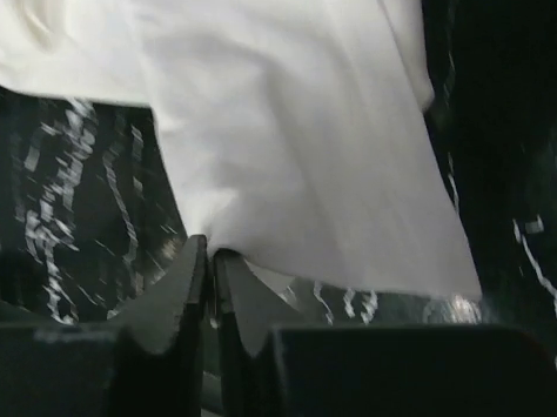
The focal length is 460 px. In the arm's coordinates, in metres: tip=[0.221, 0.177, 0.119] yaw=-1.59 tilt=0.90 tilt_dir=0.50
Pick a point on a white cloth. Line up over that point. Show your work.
White cloth: at (261, 20)
Where the gripper would land: (317, 203)
Error right in the image ≈ -0.018 m
Error up in the image ≈ 0.088 m
Image right, in the arm's axes = (cos(yaw), sin(yaw)) = (cos(-1.59), sin(-1.59)) = (-0.019, -1.000)
Image up, in the arm's axes = (-sin(yaw), cos(yaw)) = (1.000, -0.019)
Move = error right · image right + error up · image up = -0.018 · (-0.019, -1.000) + 0.088 · (1.000, -0.019) = (0.088, 0.016) m
New position = tip + move = (0.221, 0.177) + (0.088, 0.016) = (0.309, 0.193) m
Length of the move = √(0.088² + 0.016²) = 0.089 m
Lined up already (within 0.02 m)? 0.089 ≥ 0.02, so no
